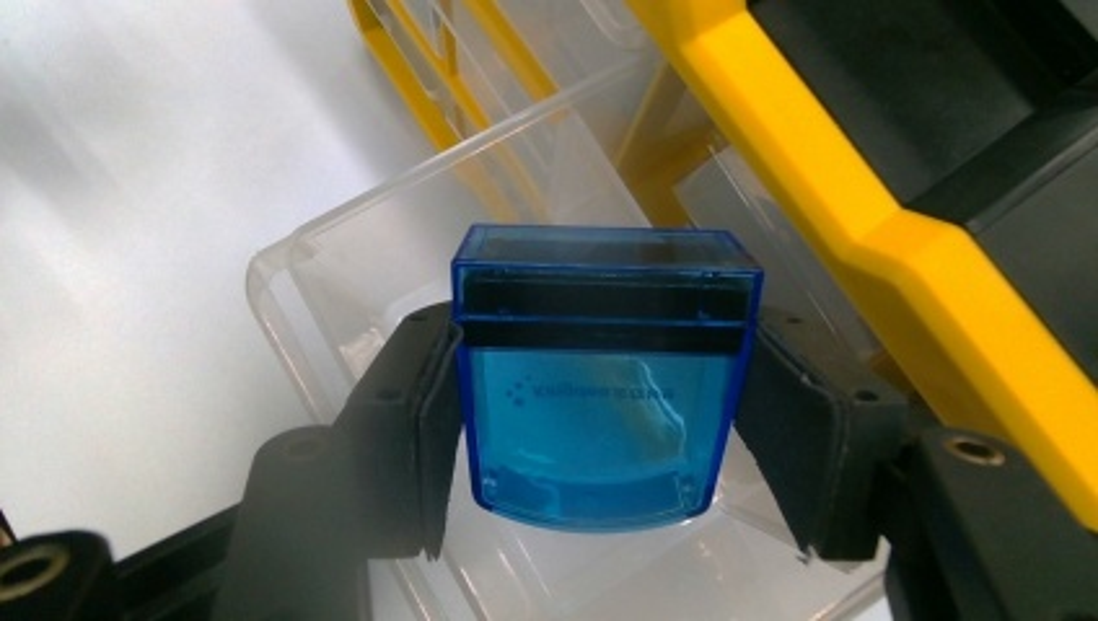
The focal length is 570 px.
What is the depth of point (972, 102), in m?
0.113
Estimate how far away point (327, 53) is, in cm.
43.3
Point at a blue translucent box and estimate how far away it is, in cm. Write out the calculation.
Location: (604, 314)
Opposite edges: (462, 375), (741, 382)
Size in pixels = √((741 - 462)² + (382 - 375)²) = 279 px
Real size ≈ 4.3 cm
Depth = focal length · real size / size in pixels = 570 · 4.3 / 279 = 8.8 cm
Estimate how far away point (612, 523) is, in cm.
8.9
